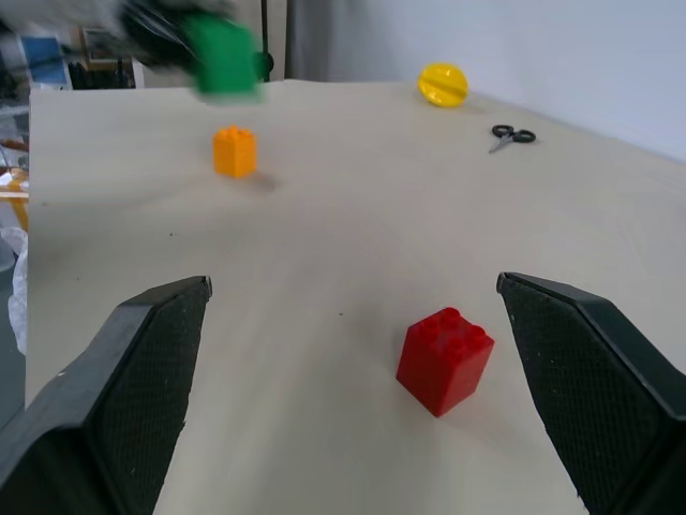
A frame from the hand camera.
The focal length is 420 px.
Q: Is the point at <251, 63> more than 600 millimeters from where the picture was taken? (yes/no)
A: no
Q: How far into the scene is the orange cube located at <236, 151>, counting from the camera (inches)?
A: Depth: 15.7 inches.
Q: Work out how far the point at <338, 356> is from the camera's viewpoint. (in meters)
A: Maybe 0.234 meters.
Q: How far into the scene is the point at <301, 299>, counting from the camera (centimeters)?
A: It's roughly 27.1 centimeters from the lens.
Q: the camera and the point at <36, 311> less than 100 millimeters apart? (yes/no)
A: no
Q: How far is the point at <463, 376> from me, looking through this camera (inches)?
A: Roughly 7.5 inches from the viewpoint.
